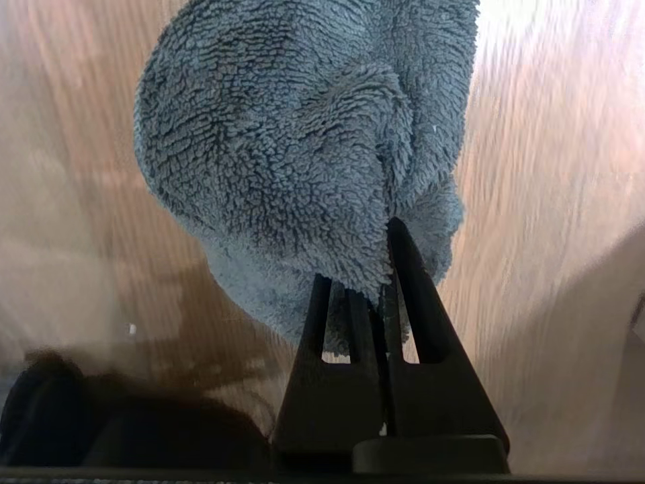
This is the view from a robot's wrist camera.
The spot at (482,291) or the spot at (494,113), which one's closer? spot at (494,113)
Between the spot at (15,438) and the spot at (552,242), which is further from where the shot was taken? spot at (552,242)
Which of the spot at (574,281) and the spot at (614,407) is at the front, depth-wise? spot at (574,281)
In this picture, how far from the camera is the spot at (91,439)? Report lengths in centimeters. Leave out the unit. 49.3
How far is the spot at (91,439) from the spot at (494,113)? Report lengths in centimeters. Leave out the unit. 55.6
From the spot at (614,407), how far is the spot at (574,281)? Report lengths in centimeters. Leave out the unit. 27.8
